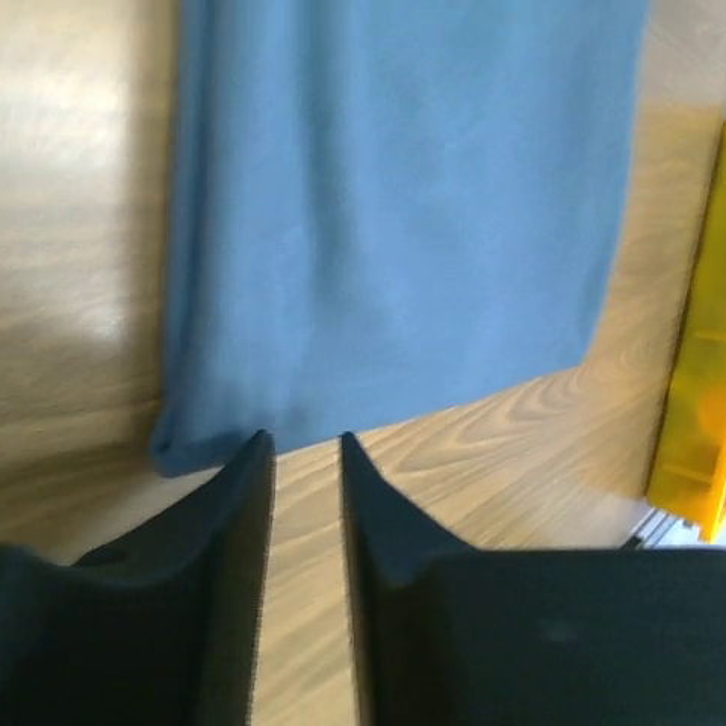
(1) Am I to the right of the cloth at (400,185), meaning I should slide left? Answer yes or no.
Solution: No.
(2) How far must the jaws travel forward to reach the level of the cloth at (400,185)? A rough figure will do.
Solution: Approximately 3 in.
